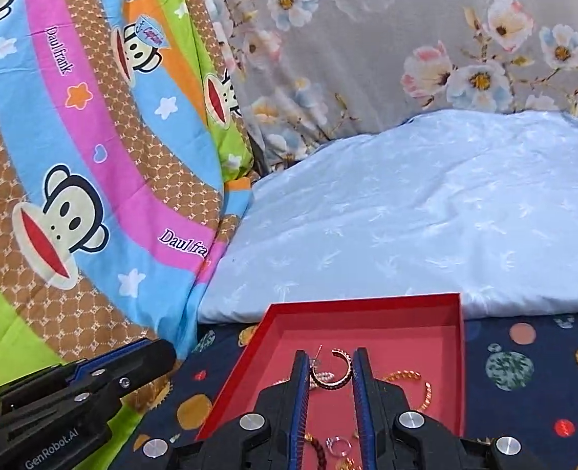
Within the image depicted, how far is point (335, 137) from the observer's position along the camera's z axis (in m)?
1.121

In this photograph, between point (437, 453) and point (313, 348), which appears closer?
point (437, 453)

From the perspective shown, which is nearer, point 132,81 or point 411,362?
point 411,362

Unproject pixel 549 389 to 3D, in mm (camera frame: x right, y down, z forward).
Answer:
(243, 137, 197)

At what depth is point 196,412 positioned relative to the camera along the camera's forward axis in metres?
0.348

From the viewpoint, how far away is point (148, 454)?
6.0 centimetres

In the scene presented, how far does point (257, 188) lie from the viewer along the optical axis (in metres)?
0.931

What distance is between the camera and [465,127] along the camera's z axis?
81.6cm

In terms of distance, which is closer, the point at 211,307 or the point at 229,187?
the point at 211,307

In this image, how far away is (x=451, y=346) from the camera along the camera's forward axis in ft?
0.970

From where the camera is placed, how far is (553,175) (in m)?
0.485

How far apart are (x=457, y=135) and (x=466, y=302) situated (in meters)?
0.691

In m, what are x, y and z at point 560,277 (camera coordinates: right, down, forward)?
(0.315, 0.037, 0.270)

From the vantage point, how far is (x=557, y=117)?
2.265 ft

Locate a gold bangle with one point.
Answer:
[412, 384]

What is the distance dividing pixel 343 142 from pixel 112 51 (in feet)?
2.566

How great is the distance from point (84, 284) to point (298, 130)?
905mm

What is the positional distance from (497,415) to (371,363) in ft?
0.500
